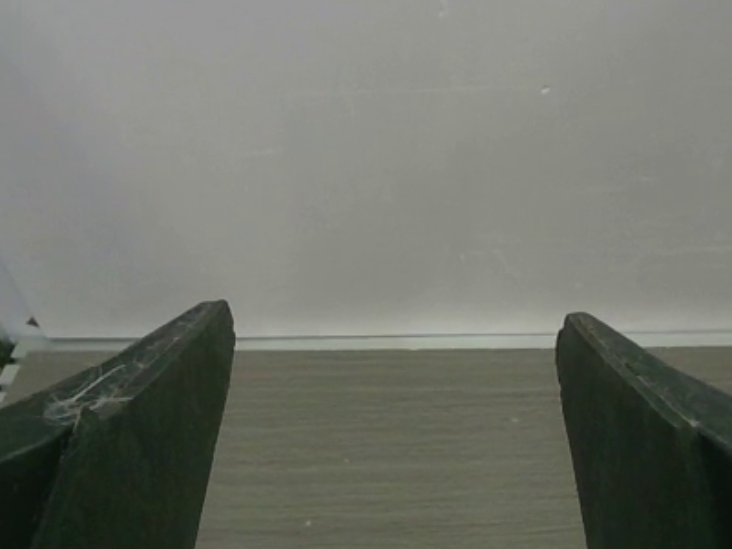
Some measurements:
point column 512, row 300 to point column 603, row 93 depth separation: 5.5in.
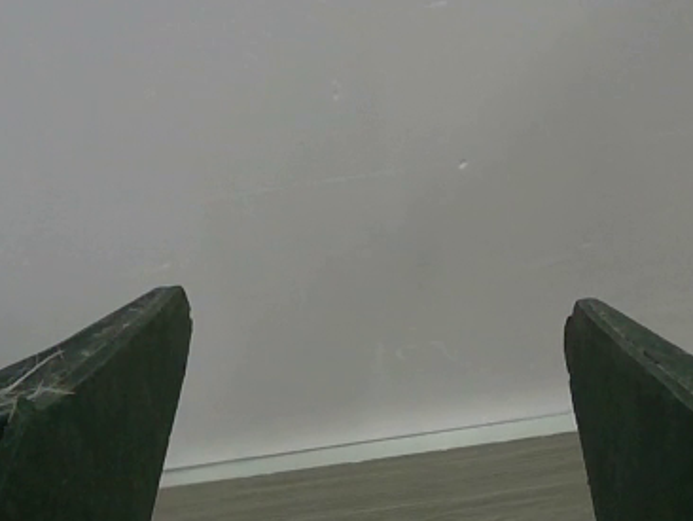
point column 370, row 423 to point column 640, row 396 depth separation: 18.6in.
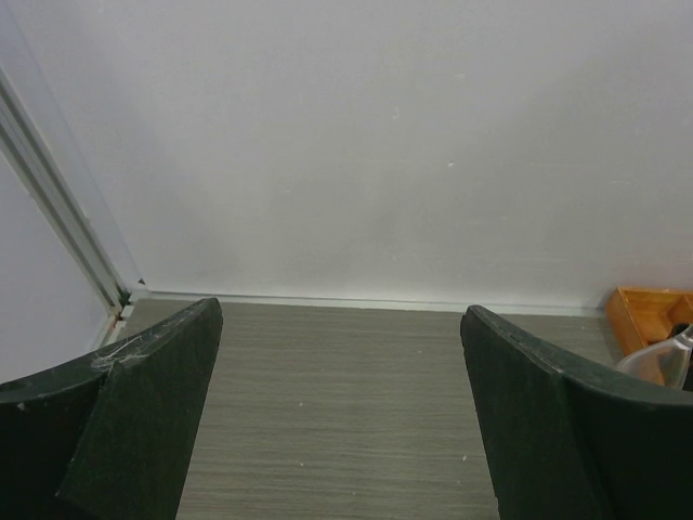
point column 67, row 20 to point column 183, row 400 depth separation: 10.8in.
